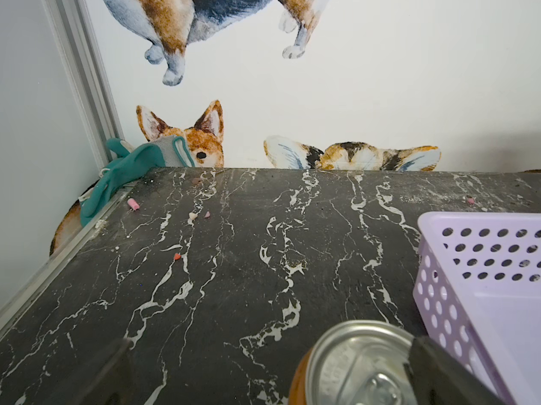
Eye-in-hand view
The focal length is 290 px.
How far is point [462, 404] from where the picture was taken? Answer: 2.7 inches.
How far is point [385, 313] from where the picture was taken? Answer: 10.1 inches.
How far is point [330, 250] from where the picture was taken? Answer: 12.7 inches.
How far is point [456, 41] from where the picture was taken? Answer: 15.2 inches.
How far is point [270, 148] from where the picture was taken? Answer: 19.3 inches.
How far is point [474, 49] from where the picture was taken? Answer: 15.3 inches.
